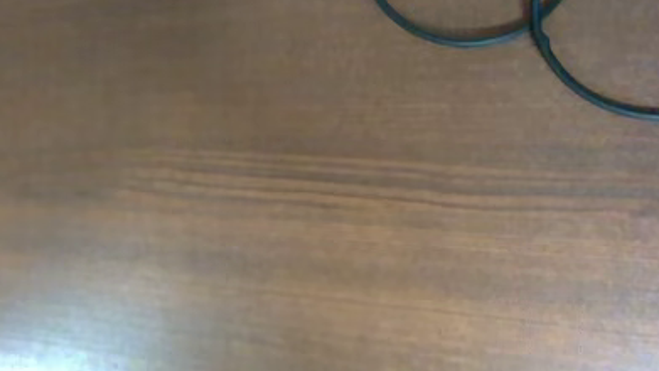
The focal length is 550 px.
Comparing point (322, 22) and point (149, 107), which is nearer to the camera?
point (322, 22)

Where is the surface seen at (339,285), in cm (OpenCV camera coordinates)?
(0.7, 7.4, 39.9)

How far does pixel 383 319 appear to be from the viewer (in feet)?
1.280

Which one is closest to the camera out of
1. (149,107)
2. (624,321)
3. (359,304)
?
(624,321)

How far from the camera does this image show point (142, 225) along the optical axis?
1.458 feet

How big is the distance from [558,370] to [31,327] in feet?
1.440

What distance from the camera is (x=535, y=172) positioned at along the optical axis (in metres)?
0.368

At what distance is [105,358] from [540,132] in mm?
387

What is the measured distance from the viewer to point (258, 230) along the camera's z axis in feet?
1.369

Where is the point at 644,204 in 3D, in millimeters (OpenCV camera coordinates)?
(190, 13, 351)

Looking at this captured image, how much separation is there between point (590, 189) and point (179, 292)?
0.306 m

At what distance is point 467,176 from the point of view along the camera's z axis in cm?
37.8

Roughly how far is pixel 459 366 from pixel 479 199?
114mm

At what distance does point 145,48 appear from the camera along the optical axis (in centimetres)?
44.8

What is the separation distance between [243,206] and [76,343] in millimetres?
205

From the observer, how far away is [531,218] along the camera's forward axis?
36.7 centimetres

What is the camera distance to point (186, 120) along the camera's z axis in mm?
436

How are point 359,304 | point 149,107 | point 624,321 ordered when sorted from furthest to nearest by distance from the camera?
point 149,107 → point 359,304 → point 624,321

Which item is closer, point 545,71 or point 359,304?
point 545,71

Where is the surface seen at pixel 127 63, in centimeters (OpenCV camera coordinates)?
(-17.0, -10.2, 45.2)

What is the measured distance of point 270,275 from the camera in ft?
1.357

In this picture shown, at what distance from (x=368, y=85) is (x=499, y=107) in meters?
0.089

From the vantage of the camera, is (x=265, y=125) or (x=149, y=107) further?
(x=149, y=107)
